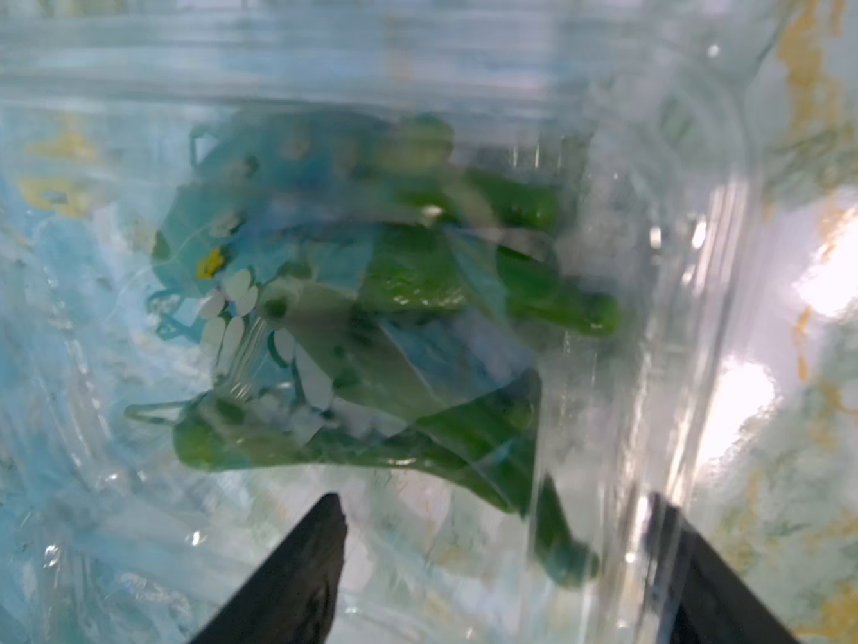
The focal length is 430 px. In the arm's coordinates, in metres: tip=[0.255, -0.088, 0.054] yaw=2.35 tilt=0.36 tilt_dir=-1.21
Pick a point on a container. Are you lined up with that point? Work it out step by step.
Container: pixel (492, 181)
Where the gripper would land: (524, 401)
Gap right in the image ≈ -0.009 m
Gap up in the image ≈ 0.064 m
Image right, in the arm's axes = (cos(yaw), sin(yaw)) = (cos(2.35), sin(2.35)) = (-0.703, 0.711)
Image up, in the arm's axes = (-sin(yaw), cos(yaw)) = (-0.711, -0.703)
Move = gap right * image right + gap up * image up = -0.009 * (-0.703, 0.711) + 0.064 * (-0.711, -0.703) = (-0.039, -0.051) m
Target = tip + move = (0.255, -0.088) + (-0.039, -0.051) = (0.216, -0.139) m
Distance to move = sqrt((-0.039)^2 + (-0.051)^2) = 0.064 m
Lined up (within 0.02 m)? 0.064 >= 0.02, so no
